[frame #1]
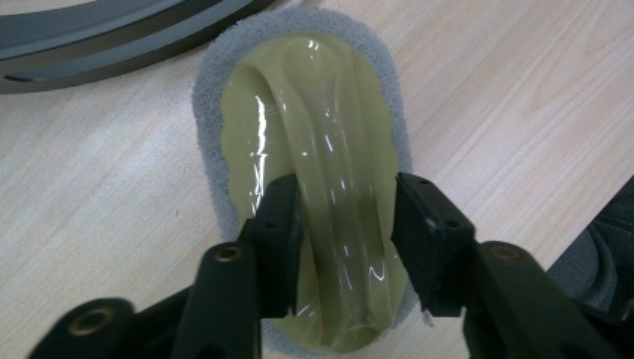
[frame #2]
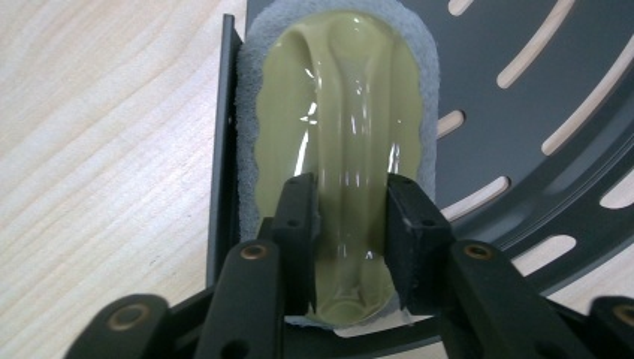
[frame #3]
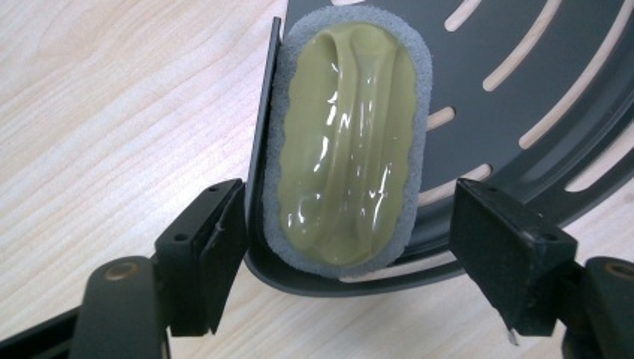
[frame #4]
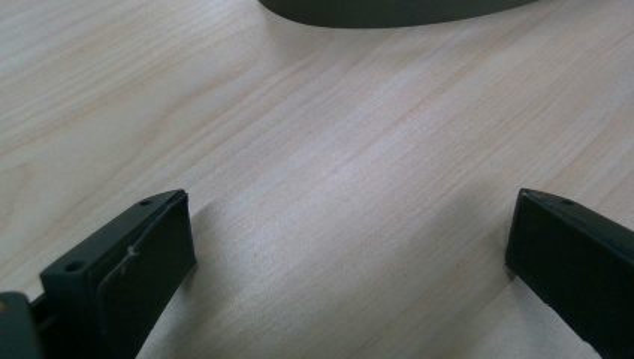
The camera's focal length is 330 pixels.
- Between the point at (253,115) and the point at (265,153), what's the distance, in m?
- 0.015 m or so.
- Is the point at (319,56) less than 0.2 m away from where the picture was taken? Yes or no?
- Yes
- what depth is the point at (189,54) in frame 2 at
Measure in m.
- About 0.141 m.
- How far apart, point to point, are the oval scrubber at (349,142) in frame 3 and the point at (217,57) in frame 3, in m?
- Approximately 0.094 m.
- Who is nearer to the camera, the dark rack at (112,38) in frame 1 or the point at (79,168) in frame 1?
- The dark rack at (112,38) in frame 1.
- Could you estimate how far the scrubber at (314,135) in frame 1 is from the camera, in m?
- It's about 0.092 m away.
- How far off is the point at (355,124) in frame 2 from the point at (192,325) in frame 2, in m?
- The distance is about 0.062 m.
